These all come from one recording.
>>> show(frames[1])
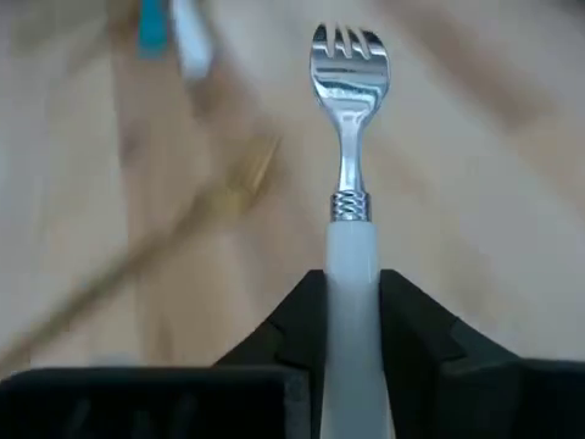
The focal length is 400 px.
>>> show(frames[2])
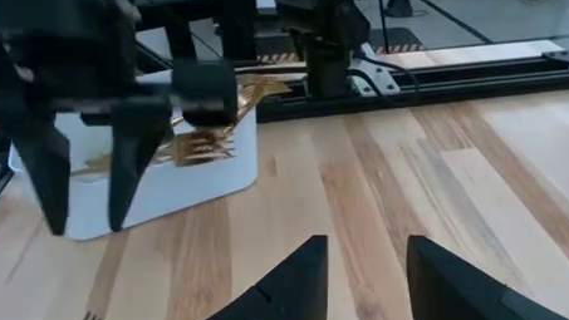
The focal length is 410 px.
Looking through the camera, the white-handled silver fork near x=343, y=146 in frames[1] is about one hundred fourteen millimetres away.
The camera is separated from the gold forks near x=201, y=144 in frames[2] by three hundred twenty-seven millimetres.
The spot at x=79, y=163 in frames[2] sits three hundred eighty-one millimetres from the camera.
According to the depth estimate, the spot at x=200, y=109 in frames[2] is two hundred sixty-seven millimetres from the camera.
